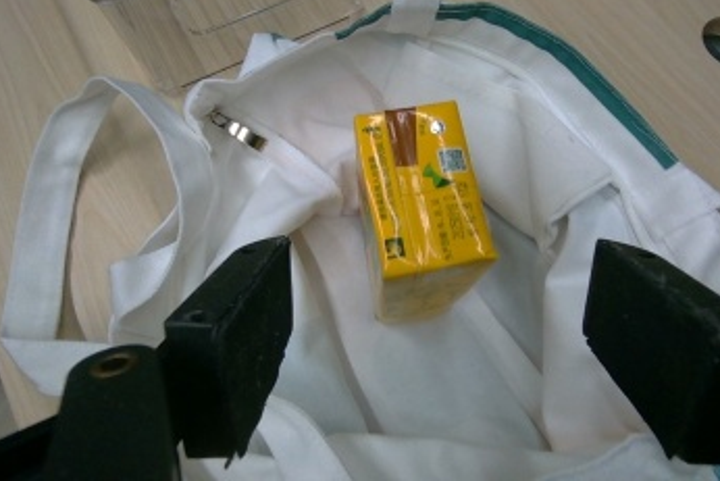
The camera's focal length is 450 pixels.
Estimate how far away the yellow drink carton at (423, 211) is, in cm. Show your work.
Physical span ~ 3.8 cm
Edges: (371, 218), (480, 204)
Apparent span = sqrt((480 - 371)**2 + (218 - 204)**2) = 110 px
Depth = focal length * physical span / apparent span = 450 * 3.8 / 110 = 15.5 cm
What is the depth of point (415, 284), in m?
0.163
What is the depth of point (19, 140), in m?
0.278
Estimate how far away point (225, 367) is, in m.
0.067
